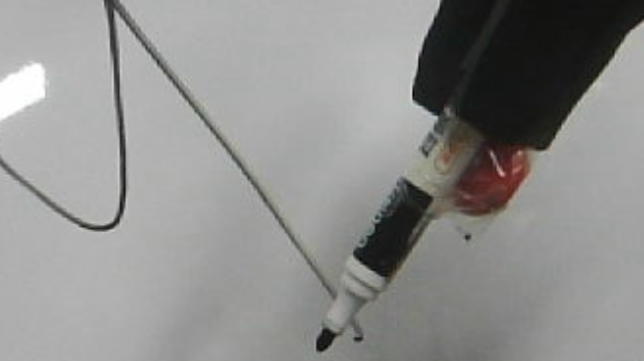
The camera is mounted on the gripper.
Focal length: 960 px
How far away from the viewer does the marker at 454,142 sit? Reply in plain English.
The camera depth at the marker at 454,142 is 26 cm.

